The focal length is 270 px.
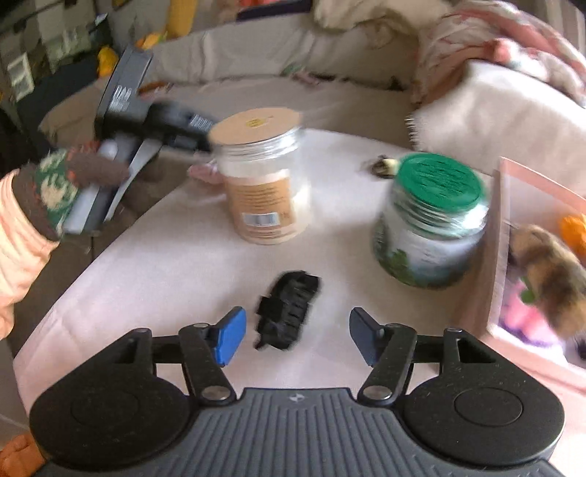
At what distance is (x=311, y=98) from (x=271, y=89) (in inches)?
7.39

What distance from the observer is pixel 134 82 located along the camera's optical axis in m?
0.179

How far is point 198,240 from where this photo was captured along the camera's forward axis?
0.266 m

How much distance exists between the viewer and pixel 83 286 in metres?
0.242

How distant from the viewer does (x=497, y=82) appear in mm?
214

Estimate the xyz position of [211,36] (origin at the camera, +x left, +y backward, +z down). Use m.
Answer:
(0.402, -0.941, -0.993)

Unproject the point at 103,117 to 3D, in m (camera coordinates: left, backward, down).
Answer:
(0.170, -0.174, -0.116)

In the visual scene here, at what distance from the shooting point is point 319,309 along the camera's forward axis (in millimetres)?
203

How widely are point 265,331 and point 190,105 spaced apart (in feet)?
3.023

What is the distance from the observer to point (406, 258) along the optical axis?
18.0 cm

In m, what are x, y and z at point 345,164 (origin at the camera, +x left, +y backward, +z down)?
(-0.060, -0.325, -0.105)

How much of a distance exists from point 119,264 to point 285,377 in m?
0.219

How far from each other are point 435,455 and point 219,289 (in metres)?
0.212

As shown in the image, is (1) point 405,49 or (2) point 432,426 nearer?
(2) point 432,426

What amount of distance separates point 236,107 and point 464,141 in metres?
0.633

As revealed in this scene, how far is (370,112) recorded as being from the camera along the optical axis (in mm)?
584

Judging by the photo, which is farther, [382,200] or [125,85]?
[382,200]

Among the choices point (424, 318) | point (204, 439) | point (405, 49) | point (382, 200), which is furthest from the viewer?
point (405, 49)

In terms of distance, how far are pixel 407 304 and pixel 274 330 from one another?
0.340ft

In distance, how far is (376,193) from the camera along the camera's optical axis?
0.283 m

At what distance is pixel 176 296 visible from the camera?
225mm

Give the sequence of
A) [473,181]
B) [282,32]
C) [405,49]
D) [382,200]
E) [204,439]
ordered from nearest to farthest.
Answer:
[204,439]
[473,181]
[382,200]
[405,49]
[282,32]
